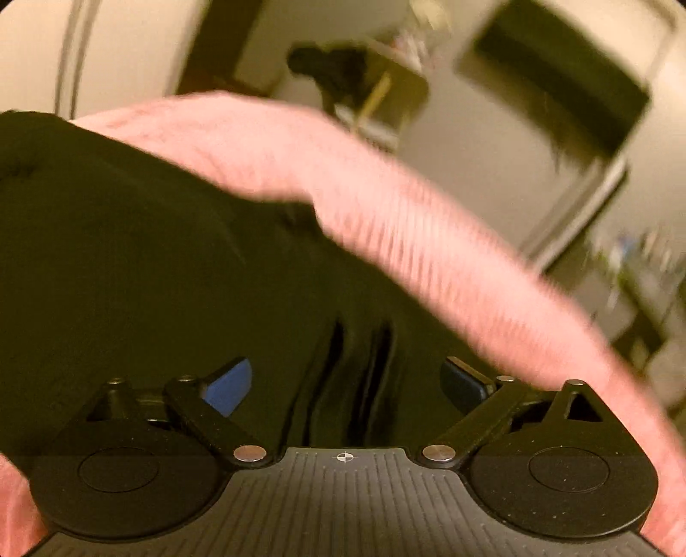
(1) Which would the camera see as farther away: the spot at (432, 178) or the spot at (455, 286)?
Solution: the spot at (432, 178)
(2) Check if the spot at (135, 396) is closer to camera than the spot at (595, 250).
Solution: yes
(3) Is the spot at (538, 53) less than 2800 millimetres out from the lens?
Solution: yes
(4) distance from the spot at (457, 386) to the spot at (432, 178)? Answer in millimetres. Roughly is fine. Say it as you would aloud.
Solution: one thousand eight hundred eighty-four millimetres
